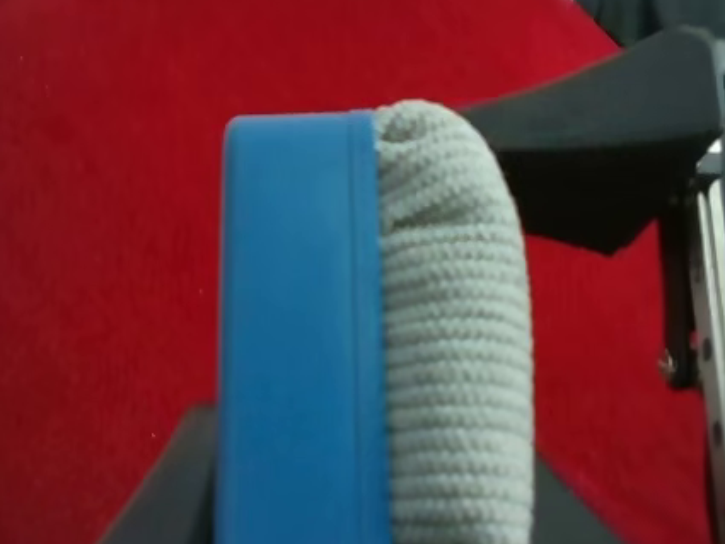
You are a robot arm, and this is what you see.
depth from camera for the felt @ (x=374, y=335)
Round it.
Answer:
The camera is separated from the felt @ (x=374, y=335) by 3 in.
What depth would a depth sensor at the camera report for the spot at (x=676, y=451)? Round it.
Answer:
The range from the camera to the spot at (x=676, y=451) is 23 in.
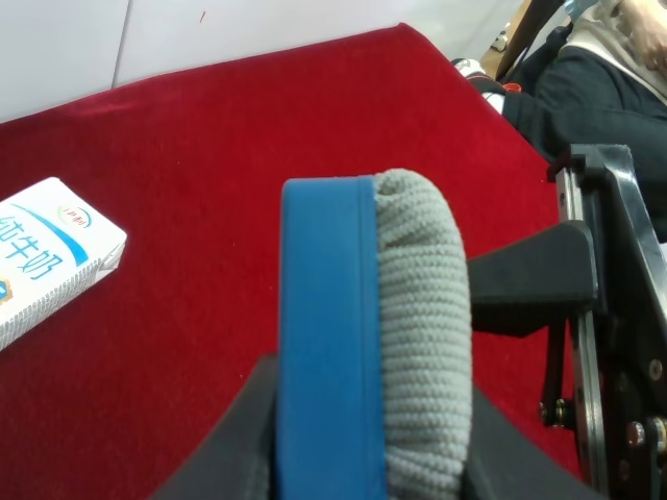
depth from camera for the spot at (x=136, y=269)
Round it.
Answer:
The camera is separated from the spot at (x=136, y=269) by 18 in.
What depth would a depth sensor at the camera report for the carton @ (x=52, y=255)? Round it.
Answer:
The range from the camera to the carton @ (x=52, y=255) is 15 in.
